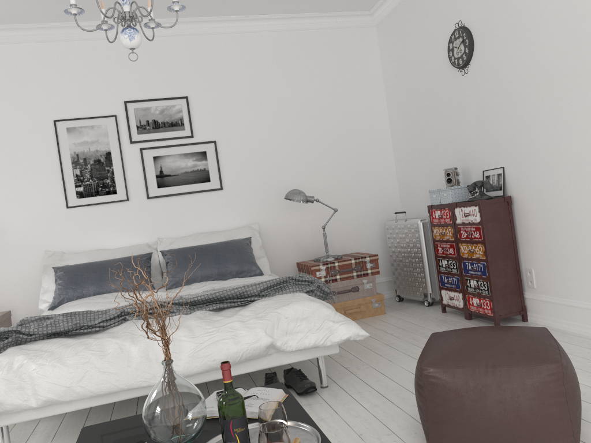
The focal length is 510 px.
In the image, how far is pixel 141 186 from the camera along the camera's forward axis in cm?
484

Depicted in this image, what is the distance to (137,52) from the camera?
191 inches

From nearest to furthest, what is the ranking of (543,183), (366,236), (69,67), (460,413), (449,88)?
(460,413) → (543,183) → (449,88) → (69,67) → (366,236)

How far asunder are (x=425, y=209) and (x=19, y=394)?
3775mm

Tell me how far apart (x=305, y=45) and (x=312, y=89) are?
450 millimetres

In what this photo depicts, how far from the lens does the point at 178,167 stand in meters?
4.92

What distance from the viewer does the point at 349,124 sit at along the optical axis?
17.7 feet

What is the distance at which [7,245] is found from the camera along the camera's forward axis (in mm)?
4540

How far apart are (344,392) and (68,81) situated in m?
3.74

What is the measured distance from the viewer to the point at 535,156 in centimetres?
348

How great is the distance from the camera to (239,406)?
150 centimetres

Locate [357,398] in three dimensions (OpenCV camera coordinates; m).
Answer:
(0.33, 0.95, 2.74)

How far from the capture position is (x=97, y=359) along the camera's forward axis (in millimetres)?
2553

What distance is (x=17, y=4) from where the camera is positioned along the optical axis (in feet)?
13.7

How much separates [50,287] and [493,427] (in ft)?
12.0

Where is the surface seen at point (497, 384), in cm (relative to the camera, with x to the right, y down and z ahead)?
(74, 60, 187)

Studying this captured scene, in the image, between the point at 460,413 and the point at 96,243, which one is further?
the point at 96,243

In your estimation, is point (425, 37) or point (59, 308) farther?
point (425, 37)

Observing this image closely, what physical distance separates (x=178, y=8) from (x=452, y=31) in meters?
2.48

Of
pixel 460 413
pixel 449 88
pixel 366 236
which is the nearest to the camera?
pixel 460 413

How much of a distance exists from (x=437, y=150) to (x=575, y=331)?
6.49 ft

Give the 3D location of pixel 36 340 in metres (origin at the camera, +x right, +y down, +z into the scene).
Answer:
(-1.45, 0.67, 2.87)

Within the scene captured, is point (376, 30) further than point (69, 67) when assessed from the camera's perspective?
Yes
